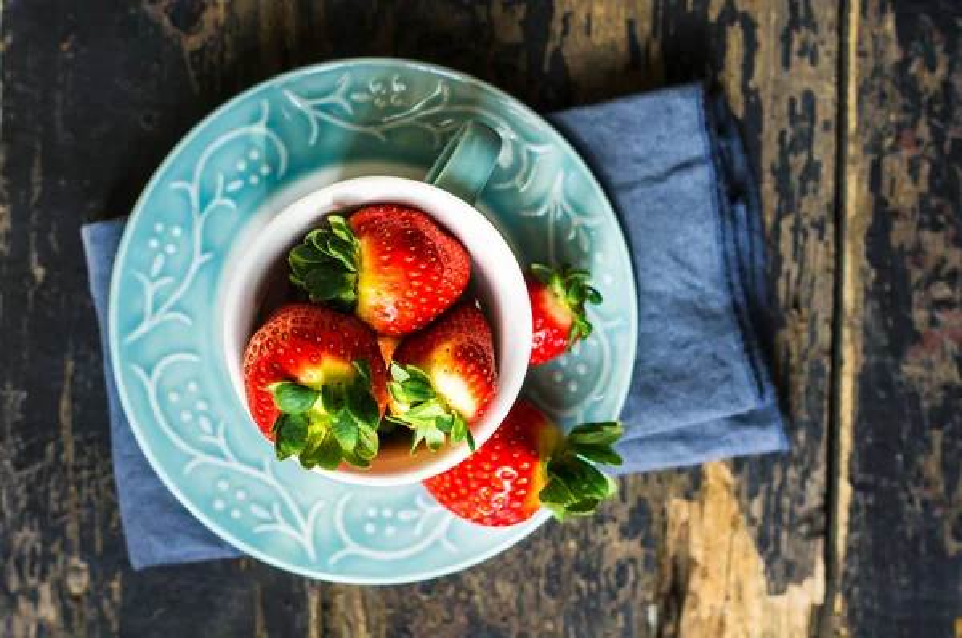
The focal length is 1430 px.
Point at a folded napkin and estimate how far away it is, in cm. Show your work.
Location: (675, 297)
Edges: (117, 480), (762, 244)
Apparent span = sqrt((762 - 117)**2 + (480 - 244)**2) = 687 px
Physical span ~ 21.8 cm
Depth = focal length * physical span / apparent span = 1430 * 21.8 / 687 = 45.4 cm
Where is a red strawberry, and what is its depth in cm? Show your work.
Location: (531, 472)
Edges: (432, 494), (616, 452)
Apparent span = sqrt((616 - 432)**2 + (494 - 452)**2) = 189 px
Physical span ~ 5.4 cm
Depth = focal length * physical span / apparent span = 1430 * 5.4 / 189 = 40.9 cm
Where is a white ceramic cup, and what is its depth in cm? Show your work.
Location: (483, 287)
Edges: (258, 233), (521, 377)
Apparent span = sqrt((521 - 258)**2 + (377 - 233)**2) = 300 px
Physical span ~ 8.1 cm
Depth = focal length * physical span / apparent span = 1430 * 8.1 / 300 = 38.6 cm
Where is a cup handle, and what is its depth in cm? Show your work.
Location: (467, 161)
Edges: (448, 191), (488, 125)
Apparent span = sqrt((488 - 448)**2 + (191 - 125)**2) = 77 px
Physical span ~ 2.1 cm
Depth = focal length * physical span / apparent span = 1430 * 2.1 / 77 = 39.0 cm
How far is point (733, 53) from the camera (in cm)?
46.6
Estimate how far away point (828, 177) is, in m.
0.47
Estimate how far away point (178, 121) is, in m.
0.46
